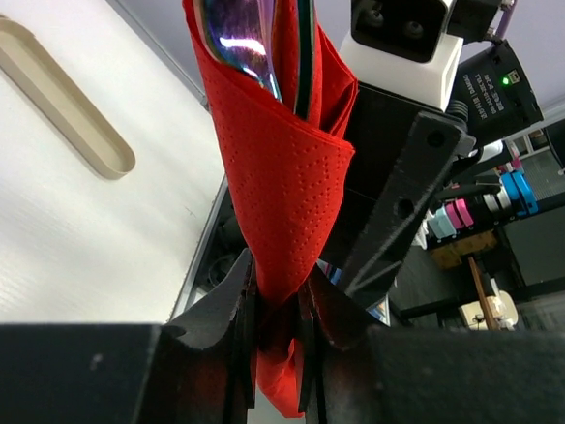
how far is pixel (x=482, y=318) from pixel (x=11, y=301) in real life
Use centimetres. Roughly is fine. 337 centimeters.
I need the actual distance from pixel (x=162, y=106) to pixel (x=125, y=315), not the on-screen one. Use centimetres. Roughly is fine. 32 centimeters.
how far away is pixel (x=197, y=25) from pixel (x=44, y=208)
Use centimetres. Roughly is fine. 37 centimeters.
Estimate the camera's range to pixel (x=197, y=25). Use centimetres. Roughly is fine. 6 centimeters.
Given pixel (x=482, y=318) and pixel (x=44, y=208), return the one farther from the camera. Pixel (x=482, y=318).
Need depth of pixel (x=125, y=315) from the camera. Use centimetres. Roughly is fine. 39 centimeters.
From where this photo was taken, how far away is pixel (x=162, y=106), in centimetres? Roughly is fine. 57 centimeters.
